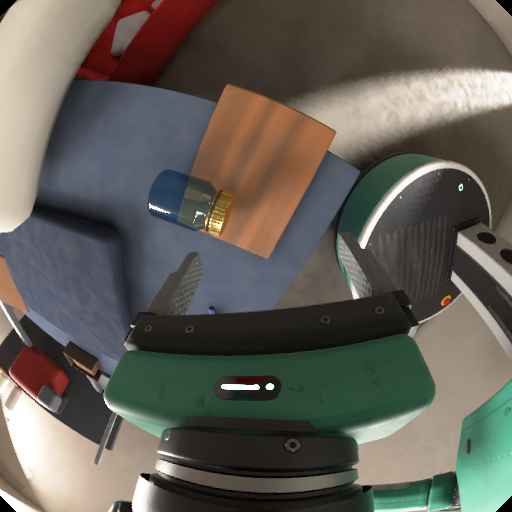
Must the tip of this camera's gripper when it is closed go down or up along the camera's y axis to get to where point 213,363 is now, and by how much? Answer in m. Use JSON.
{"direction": "down", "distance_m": 0.036}

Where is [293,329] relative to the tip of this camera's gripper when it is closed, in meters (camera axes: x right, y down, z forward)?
(0.003, 0.027, -0.097)

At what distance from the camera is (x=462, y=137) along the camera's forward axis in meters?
0.461

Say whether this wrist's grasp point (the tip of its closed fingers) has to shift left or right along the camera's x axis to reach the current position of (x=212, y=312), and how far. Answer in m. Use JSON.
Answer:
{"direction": "left", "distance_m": 0.095}

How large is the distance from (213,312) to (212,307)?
10mm

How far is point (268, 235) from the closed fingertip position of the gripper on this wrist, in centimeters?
15.4

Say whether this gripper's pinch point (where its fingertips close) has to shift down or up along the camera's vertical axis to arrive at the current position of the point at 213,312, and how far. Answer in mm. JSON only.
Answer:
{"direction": "down", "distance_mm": 114}

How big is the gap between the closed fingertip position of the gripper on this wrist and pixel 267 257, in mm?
171

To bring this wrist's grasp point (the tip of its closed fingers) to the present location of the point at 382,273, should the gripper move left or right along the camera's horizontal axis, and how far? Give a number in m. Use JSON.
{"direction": "right", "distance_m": 0.059}

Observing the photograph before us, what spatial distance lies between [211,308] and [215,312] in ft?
0.042

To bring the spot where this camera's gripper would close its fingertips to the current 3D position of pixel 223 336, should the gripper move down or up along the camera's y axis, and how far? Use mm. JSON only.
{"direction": "down", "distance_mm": 31}

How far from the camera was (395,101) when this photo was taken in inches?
18.36

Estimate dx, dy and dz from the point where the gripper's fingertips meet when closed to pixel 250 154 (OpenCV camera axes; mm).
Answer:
(-17, -132, 93)

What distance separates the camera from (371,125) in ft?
1.734

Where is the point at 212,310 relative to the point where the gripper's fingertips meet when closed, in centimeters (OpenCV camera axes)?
(-9.5, 10.9, 23.5)

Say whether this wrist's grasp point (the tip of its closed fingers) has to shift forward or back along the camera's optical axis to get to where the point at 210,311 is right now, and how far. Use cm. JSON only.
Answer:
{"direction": "forward", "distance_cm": 23.5}

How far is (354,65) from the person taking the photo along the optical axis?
1.400ft

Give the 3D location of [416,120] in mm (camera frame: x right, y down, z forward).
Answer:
(568, -480, 484)

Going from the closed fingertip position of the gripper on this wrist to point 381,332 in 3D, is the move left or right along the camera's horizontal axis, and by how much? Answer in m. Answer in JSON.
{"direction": "right", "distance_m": 0.031}
